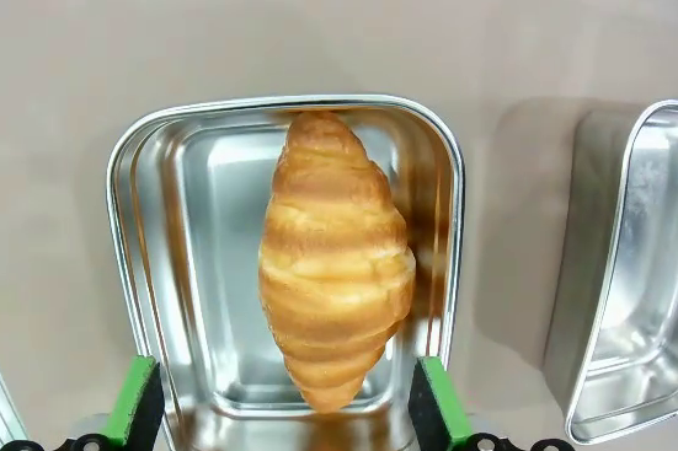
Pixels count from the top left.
How wide is the golden-brown croissant bread, so I know how far to open the claw (centimeters)? Return JSON. -> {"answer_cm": 6.4}
